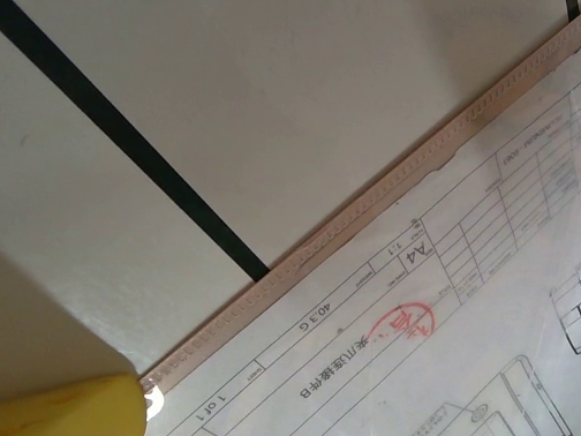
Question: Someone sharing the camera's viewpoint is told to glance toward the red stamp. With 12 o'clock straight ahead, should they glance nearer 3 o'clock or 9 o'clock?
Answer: 3 o'clock

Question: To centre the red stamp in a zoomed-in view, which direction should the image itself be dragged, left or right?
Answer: left

